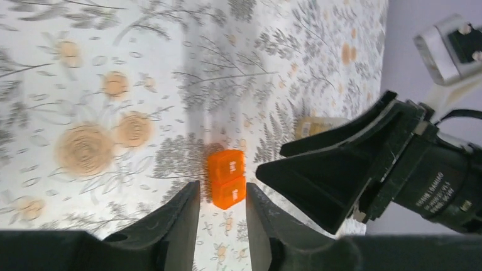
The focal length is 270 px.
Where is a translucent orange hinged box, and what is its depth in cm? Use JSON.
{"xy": [227, 160], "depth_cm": 28.1}
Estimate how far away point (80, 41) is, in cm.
18.8
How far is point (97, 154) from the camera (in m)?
0.21
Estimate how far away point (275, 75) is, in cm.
36.0
